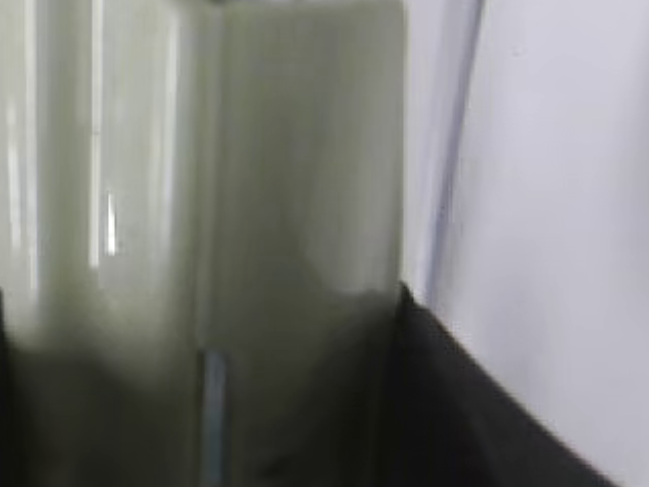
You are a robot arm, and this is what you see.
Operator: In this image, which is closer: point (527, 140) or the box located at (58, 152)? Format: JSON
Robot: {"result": "box located at (58, 152)"}
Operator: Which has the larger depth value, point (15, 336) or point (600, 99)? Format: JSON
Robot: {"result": "point (600, 99)"}
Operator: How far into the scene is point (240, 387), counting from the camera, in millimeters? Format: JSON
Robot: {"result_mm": 94}
